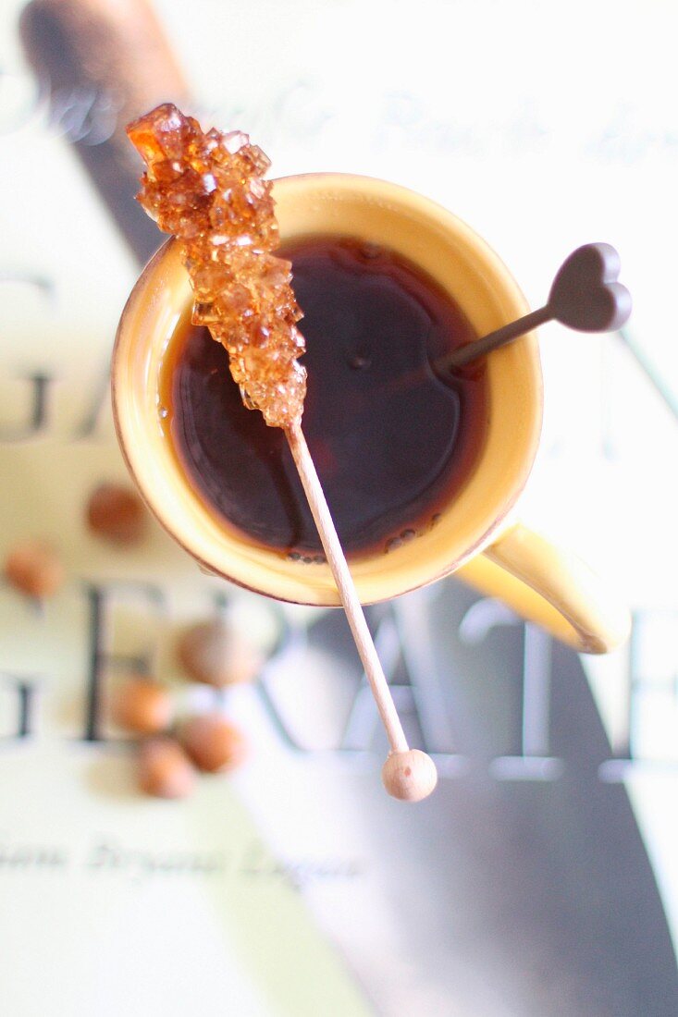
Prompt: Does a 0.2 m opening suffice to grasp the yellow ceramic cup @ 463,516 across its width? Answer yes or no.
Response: Yes.

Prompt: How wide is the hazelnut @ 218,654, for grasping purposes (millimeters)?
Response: It's about 19 mm across.

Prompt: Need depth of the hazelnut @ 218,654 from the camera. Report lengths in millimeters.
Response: That's 322 mm.

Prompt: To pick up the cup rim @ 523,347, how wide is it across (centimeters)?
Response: Probably around 8 cm.

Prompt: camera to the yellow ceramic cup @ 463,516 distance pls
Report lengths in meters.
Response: 0.27 m from the camera.

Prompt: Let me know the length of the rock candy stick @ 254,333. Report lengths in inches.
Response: About 5 in.

